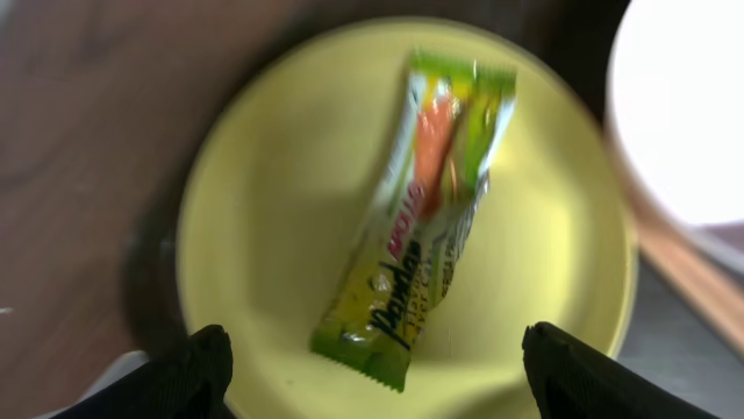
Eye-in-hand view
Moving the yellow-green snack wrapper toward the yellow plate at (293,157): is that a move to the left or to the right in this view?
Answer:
left
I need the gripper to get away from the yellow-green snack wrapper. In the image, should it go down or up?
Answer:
down
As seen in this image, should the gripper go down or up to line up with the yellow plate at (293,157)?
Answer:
up
